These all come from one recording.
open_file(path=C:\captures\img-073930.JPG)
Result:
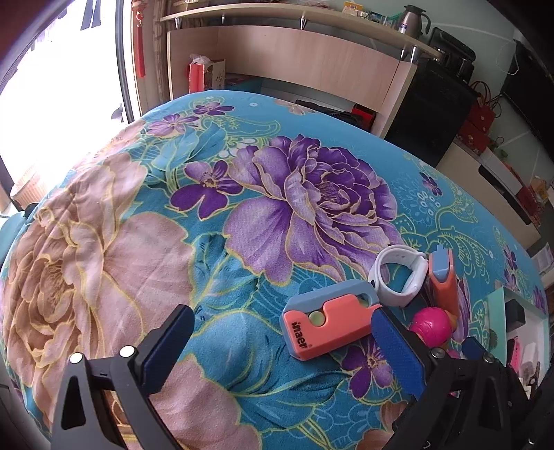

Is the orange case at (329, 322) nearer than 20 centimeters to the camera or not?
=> Yes.
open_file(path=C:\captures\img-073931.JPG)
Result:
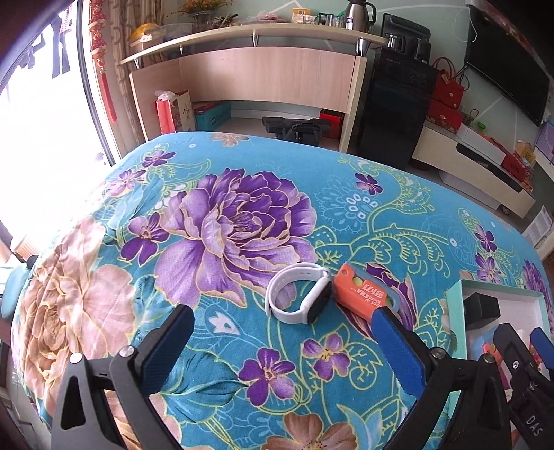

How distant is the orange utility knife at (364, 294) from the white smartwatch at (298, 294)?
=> roughly 6.1 centimeters
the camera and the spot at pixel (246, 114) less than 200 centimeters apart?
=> Yes.
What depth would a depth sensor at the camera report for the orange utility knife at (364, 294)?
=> About 17.5 centimeters from the camera.
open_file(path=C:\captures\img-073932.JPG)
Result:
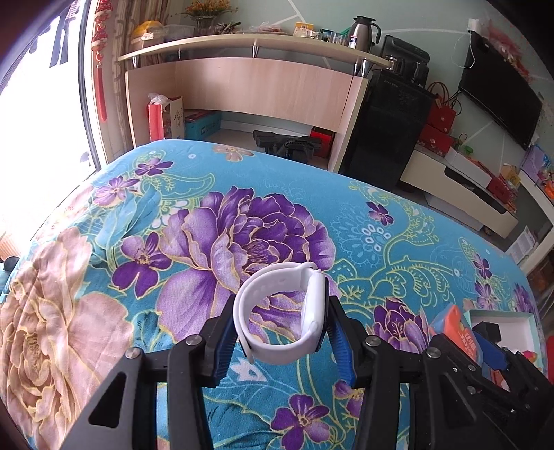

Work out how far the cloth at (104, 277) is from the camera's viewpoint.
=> That's 15.7 centimeters.
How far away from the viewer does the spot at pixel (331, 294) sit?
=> Roughly 19.7 centimeters from the viewpoint.
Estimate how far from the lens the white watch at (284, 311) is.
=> About 18.1 centimeters from the camera.
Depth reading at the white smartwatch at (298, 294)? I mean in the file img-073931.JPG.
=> 19.4 centimeters, roughly.
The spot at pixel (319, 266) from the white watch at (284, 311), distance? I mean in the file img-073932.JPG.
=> It's about 6.5 centimeters.
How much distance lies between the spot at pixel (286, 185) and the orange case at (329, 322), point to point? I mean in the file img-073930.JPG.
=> Just about 13.8 centimeters.
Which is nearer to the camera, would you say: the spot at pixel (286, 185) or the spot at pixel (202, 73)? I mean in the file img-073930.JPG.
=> The nearer one is the spot at pixel (286, 185).
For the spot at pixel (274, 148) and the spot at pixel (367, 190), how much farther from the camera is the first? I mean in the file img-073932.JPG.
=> The spot at pixel (274, 148) is 73.7 centimeters farther back.
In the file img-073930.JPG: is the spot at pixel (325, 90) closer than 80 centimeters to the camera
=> No.
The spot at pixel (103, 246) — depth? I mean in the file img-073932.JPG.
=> 17.5 centimeters, roughly.
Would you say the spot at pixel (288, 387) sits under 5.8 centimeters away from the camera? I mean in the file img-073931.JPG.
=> No.
